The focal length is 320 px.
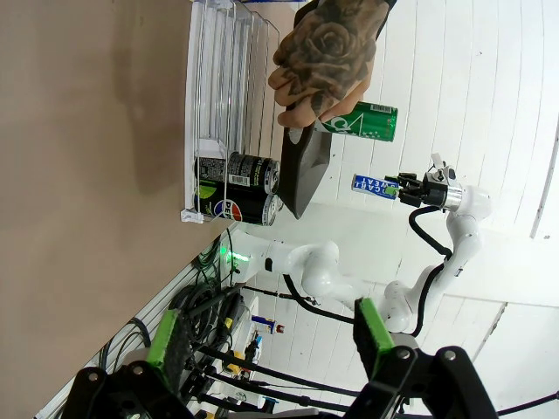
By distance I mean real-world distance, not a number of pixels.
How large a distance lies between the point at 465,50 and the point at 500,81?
0.323m

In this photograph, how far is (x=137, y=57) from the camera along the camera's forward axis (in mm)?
329

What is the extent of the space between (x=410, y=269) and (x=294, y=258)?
140.6 cm

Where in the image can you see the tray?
[305, 166]

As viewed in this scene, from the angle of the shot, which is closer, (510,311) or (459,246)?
(459,246)

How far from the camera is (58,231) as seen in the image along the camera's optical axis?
27.1 cm

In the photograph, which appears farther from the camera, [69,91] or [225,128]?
[225,128]

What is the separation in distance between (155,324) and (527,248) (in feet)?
8.136

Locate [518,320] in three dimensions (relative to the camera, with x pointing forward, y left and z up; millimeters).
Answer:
(2078, -2115, -949)

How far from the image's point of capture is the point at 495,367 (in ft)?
7.463

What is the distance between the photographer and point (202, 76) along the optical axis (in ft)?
1.561

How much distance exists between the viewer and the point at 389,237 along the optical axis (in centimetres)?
208.7

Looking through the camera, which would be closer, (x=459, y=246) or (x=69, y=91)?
(x=69, y=91)

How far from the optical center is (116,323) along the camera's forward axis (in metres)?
0.383

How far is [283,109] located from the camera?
3.163 feet

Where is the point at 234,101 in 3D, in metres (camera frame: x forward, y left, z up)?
(0.614, 0.087, 0.227)

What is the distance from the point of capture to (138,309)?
43.1 cm

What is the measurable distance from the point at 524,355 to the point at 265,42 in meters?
3.372
